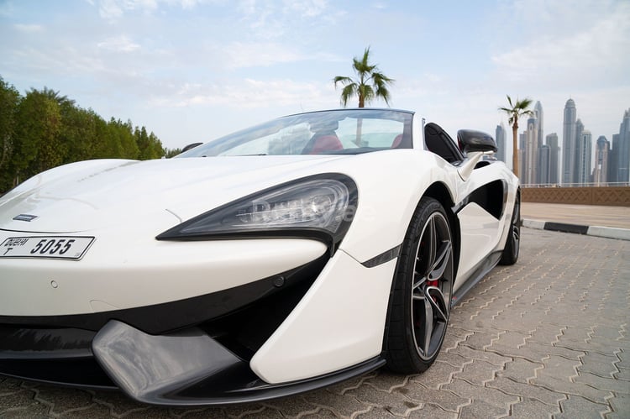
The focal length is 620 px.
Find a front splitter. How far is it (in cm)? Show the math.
Position in the image: (192, 368)
Opposite edges: (94, 355), (381, 365)
Apparent size = √((381 − 94)² + (365 − 355)²) = 287 px
Physical size ≈ 81.5 cm
Distance = focal length × physical size ÷ apparent size = 620 × 81.5 ÷ 287 = 176.1 cm
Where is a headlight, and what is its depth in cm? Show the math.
Position in the image: (279, 212)
Opposite edges: (156, 238), (356, 199)
Apparent size = √((356 − 156)² + (238 − 199)²) = 204 px
Physical size ≈ 62.8 cm
Distance = focal length × physical size ÷ apparent size = 620 × 62.8 ÷ 204 = 190.9 cm
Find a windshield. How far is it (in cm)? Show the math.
Position in the image: (317, 134)
Opposite edges: (177, 156), (411, 126)
Apparent size = √((411 − 177)² + (156 − 126)²) = 236 px
Physical size ≈ 111.4 cm
Distance = focal length × physical size ÷ apparent size = 620 × 111.4 ÷ 236 = 292.7 cm
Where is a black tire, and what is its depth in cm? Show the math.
Position in the image: (421, 291)
Opposite edges: (409, 372), (434, 199)
Apparent size = √((434 − 409)² + (372 − 199)²) = 175 px
Physical size ≈ 67.2 cm
Distance = focal length × physical size ÷ apparent size = 620 × 67.2 ÷ 175 = 238.1 cm
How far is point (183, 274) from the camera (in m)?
1.789
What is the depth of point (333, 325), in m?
1.909
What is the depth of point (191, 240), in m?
1.847
